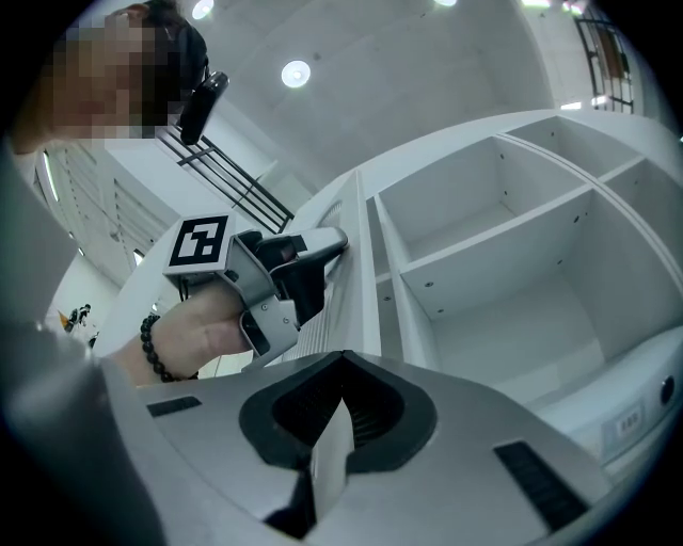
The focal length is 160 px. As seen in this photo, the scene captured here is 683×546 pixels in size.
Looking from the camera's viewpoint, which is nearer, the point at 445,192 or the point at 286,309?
the point at 286,309

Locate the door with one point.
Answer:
[350, 279]

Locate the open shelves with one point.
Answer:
[501, 245]

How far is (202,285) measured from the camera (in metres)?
0.119

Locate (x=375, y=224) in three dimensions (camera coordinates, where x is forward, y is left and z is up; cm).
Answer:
(52.7, -10.9, 16.4)

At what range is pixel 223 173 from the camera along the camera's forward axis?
5.367ft

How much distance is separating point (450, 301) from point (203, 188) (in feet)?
6.755

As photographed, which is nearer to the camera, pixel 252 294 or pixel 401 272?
pixel 252 294

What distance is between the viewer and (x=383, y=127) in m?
3.076

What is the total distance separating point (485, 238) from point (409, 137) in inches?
186.68

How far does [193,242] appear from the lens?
110mm

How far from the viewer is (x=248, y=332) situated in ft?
0.412

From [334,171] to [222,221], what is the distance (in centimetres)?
479.0

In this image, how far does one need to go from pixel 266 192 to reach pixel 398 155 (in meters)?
1.849

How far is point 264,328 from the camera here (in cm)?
12.4

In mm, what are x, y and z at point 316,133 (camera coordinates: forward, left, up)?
(3256, 656, 3460)

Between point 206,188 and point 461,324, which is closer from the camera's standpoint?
point 461,324

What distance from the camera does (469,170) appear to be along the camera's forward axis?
1.156ft

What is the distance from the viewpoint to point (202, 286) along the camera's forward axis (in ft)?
0.385
